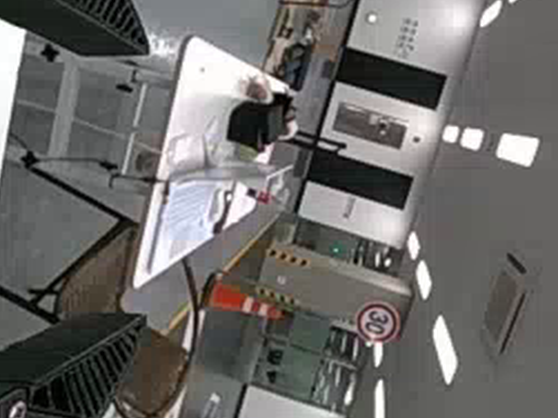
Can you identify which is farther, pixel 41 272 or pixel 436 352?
pixel 436 352

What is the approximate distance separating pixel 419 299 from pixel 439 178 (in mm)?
2289

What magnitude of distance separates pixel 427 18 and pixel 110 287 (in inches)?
330.59

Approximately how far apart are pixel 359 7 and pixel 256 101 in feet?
25.55

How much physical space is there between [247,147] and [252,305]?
3.53 metres

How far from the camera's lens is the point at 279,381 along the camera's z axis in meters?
9.79

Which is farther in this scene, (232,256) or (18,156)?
(232,256)

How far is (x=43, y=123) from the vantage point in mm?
1775

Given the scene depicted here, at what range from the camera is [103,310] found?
1.79m

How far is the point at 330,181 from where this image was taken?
359.81 inches

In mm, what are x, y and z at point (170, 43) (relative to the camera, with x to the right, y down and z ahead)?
(-588, -905, 2633)

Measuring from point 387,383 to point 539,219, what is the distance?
4.75 meters

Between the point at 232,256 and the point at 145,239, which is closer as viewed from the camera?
the point at 145,239

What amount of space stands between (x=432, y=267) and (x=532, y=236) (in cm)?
316.5

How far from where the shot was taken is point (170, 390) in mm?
1765

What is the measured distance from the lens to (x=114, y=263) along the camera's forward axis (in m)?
1.72

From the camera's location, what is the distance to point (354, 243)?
30.548 ft

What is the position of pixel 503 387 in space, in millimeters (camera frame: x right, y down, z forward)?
(1760, 1406, 3686)

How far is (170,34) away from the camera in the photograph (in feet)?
8.55

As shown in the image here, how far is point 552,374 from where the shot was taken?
304.1cm

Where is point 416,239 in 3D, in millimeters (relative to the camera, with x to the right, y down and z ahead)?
(2551, 554, 8741)

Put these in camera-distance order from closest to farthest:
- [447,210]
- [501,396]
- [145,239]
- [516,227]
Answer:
[145,239], [501,396], [516,227], [447,210]

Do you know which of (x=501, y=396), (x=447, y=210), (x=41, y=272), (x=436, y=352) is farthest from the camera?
(x=447, y=210)
